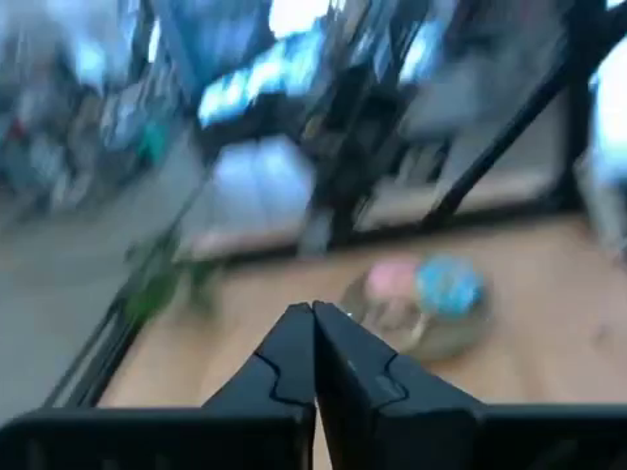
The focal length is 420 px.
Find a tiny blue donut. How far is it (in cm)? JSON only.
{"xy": [451, 285], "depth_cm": 56.1}
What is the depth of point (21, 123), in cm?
429.3
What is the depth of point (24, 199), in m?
4.607
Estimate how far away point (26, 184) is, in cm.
446.8
